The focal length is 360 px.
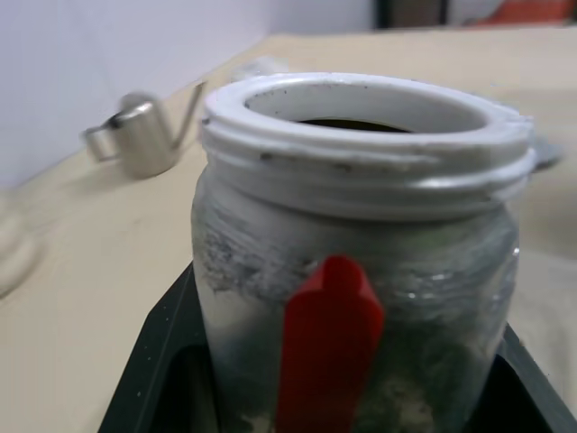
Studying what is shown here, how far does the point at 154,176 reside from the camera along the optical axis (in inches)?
17.53

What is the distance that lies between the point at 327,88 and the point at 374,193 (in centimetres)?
2.4

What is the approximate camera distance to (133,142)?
16.16 inches

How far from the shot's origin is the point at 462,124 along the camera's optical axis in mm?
65

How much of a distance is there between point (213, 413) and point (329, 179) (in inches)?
1.86

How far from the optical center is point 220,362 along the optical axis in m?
0.061

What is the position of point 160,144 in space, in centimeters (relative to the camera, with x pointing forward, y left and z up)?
(42.9, 15.5, 8.7)

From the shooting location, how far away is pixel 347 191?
61 millimetres

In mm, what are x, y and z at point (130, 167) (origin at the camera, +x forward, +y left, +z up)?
(435, 194, 61)

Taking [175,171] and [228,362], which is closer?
[228,362]

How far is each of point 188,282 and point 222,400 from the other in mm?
23

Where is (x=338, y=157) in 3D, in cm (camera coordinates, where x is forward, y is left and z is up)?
(5.9, -0.8, 1.0)

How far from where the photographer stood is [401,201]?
6.3cm

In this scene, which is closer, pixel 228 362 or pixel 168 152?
pixel 228 362

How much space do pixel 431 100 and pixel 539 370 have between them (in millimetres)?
52

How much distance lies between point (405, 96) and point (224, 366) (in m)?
0.059

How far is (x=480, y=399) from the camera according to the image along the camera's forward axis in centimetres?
6.4

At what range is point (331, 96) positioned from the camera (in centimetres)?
7.1

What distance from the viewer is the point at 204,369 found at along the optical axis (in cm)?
6.2

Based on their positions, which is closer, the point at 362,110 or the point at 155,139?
the point at 362,110
